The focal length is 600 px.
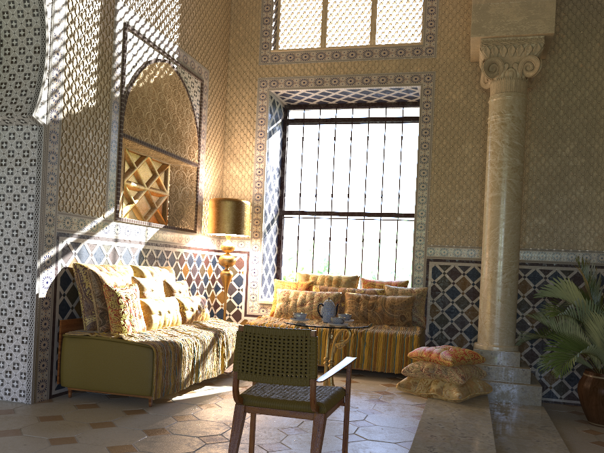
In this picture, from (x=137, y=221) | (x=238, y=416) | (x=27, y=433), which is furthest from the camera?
(x=137, y=221)

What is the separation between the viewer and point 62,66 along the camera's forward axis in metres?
7.12

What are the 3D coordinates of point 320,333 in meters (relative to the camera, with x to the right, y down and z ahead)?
(0.30, 1.71, 9.49)

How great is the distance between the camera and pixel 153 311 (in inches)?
301

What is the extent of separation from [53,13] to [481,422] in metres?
6.69

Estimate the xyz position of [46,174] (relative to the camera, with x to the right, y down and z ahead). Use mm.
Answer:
(-2872, -577, 6857)

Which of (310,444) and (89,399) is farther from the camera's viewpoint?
(89,399)

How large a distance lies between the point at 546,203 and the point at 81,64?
24.2 feet

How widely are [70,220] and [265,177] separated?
4706mm

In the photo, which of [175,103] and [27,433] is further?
[175,103]

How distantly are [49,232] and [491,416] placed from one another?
561cm

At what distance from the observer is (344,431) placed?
4.93m

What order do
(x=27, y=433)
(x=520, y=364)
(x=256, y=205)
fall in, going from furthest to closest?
(x=256, y=205), (x=520, y=364), (x=27, y=433)

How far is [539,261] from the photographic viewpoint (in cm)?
994

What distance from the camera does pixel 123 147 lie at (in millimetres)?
8580

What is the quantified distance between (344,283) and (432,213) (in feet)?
6.44

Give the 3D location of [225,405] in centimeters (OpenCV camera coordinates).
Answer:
(-90, 210, 693)

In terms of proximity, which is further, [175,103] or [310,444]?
[175,103]

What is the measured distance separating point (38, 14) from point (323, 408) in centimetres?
537

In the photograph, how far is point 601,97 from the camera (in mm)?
9920

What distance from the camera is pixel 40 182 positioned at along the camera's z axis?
6.73m

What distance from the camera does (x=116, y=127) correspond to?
819cm

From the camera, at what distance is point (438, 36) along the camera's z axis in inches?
422
